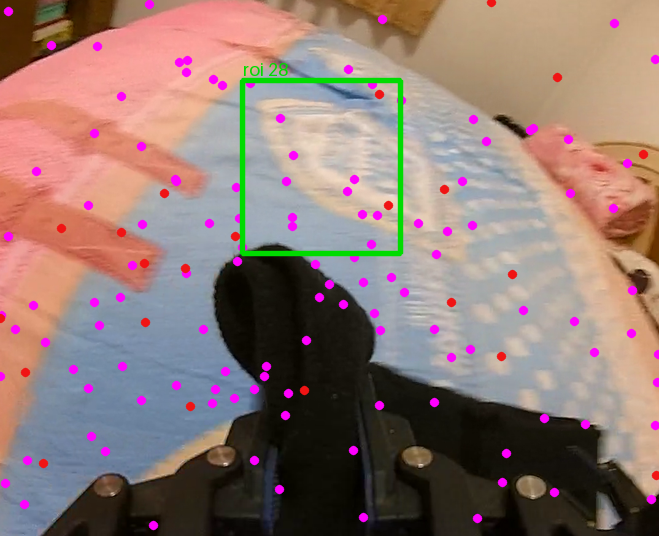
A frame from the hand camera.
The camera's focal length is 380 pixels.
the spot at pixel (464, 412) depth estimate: 30 centimeters
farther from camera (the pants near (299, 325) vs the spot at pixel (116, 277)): the spot at pixel (116, 277)
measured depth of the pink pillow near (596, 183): 111 centimeters
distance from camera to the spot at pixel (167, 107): 39 centimeters
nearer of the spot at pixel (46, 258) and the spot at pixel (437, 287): the spot at pixel (46, 258)
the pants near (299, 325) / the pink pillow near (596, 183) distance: 145 centimeters
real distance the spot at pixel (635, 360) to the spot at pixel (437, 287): 59 centimeters
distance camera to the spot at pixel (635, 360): 59 centimeters
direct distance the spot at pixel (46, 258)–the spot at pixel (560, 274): 78 centimeters
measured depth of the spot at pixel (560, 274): 64 centimeters
